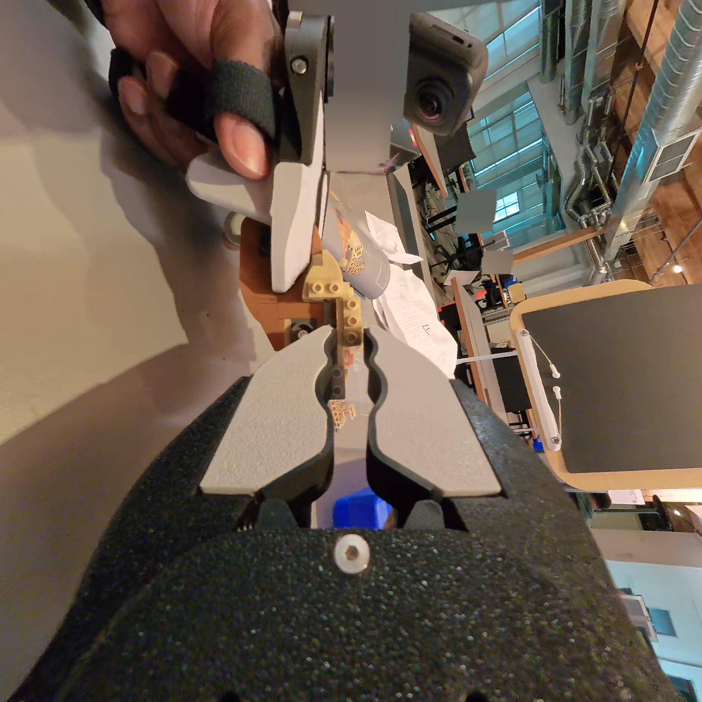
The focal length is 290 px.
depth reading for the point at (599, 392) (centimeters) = 48.6
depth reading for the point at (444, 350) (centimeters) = 46.2
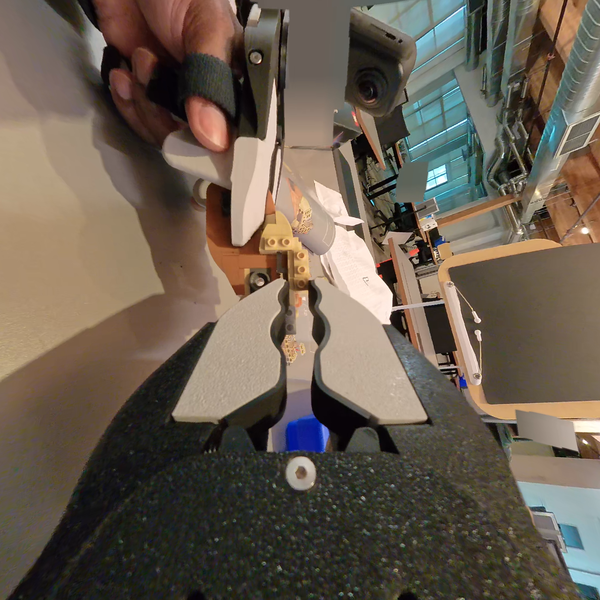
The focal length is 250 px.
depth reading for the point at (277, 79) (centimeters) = 15.0
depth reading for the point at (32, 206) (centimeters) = 12.9
